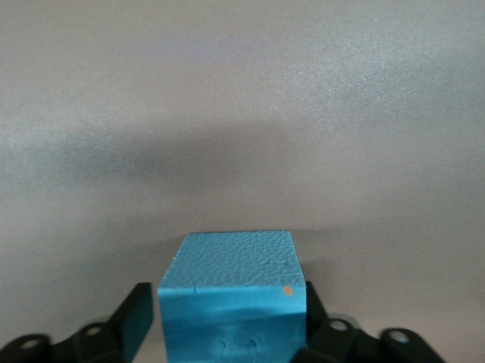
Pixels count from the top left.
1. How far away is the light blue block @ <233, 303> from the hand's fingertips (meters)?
Around 0.053m
